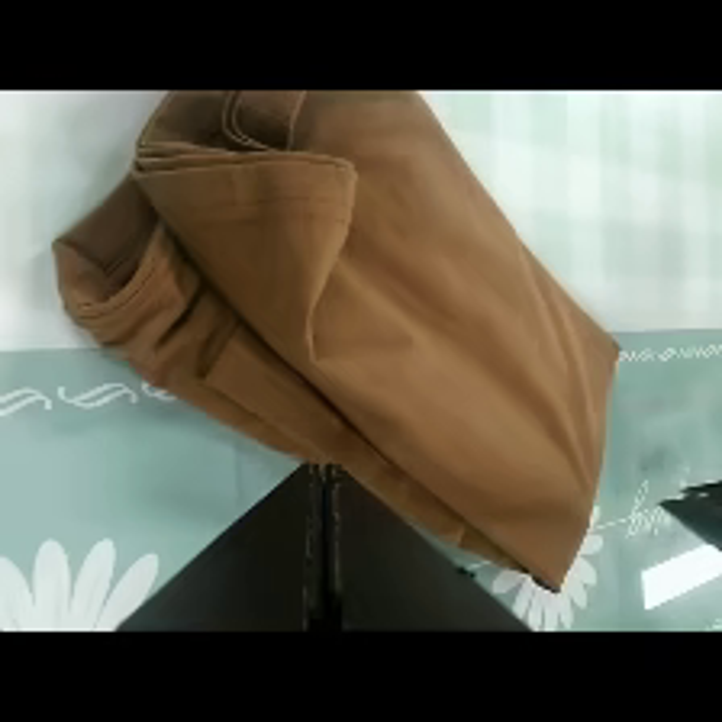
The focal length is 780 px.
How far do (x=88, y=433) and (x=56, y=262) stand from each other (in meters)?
0.07

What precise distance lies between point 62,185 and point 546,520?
295mm

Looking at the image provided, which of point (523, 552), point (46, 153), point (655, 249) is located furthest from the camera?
point (655, 249)

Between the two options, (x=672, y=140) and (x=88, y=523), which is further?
(x=672, y=140)

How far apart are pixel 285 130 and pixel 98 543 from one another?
18.7cm

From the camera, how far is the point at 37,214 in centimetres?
29.1

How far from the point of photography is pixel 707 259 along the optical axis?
61.3 centimetres

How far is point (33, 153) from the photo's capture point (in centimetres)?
29.1

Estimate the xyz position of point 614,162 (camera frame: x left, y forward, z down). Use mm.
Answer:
(-192, 535, -146)

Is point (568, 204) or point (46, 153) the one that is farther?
point (568, 204)

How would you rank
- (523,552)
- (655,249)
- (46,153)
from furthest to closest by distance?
(655,249) → (523,552) → (46,153)

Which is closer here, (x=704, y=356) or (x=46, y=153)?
(x=46, y=153)

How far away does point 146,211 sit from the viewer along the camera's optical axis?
313 millimetres

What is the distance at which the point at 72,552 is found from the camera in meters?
0.29

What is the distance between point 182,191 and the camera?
292mm

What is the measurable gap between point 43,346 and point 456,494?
207mm

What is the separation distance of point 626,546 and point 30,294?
427 millimetres

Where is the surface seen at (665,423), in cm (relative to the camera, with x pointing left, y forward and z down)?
(-24.2, 57.0, 3.7)

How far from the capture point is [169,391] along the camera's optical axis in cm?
32.2

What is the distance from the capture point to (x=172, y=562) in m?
0.32

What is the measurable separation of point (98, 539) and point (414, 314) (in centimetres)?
17.2

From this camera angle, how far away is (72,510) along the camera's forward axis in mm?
296

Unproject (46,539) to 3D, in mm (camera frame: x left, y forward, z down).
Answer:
(108, 289, 62)
